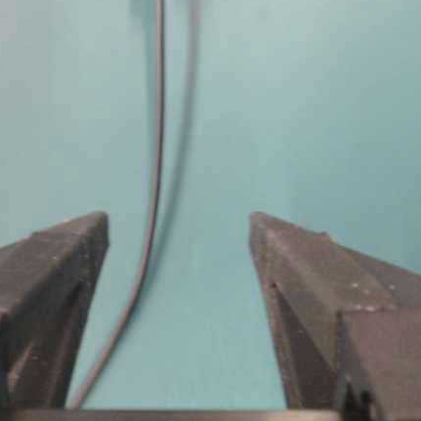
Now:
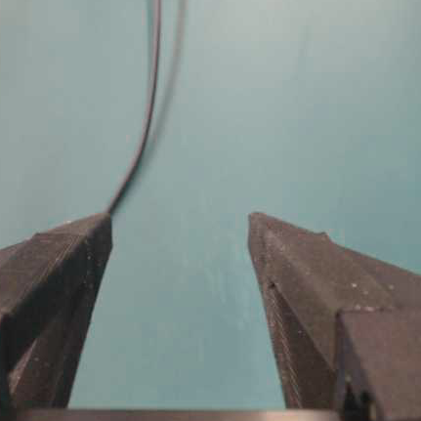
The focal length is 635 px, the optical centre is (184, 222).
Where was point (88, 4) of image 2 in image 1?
[59, 13]
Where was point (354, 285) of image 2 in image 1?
on the gripper
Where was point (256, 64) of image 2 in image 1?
[290, 120]
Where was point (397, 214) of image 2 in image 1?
out of view
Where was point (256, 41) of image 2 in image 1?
[290, 82]
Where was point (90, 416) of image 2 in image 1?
on the gripper
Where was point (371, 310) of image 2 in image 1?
on the gripper
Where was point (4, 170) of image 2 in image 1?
out of view
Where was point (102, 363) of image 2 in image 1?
out of view
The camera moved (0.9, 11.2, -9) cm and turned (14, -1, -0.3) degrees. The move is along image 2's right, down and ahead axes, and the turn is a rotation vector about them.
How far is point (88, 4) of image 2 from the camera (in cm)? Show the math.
Match in image 1: (59, 13)
Lens distortion: small
Corrected for the turn = (59, 13) rotated by (-14, 1, 0.3) degrees = (77, 175)
Shift in y = 175 − 4 = 171 px
Pixels from centre = 175 − 222 = -47 px
Depth = (focal length × move down − pixels from centre × move ahead) / shift = (635 × 11.2 − (-47) × (-9)) / 171 = (7112 − 423) / 171 = 6689 / 171 = 39.1 cm
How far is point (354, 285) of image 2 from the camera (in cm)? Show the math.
Match in image 1: it moves with the camera, so can't triangulate
Estimated depth ≈ 8.9 cm
